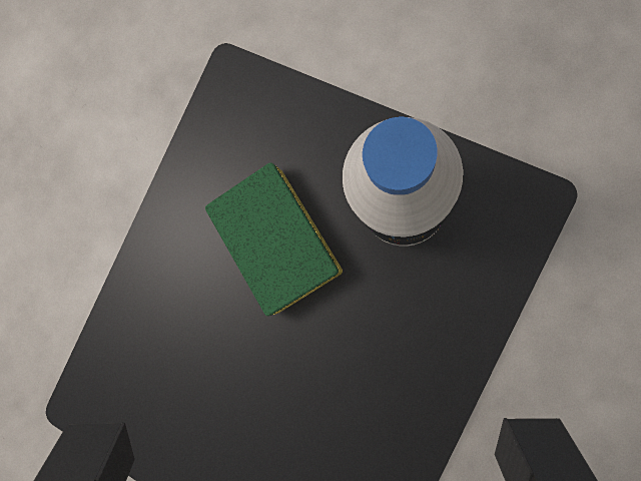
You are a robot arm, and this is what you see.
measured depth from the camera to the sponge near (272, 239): 12.3 in
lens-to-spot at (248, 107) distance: 13.8 in
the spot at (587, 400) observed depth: 11.5 in
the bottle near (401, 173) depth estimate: 7.2 in
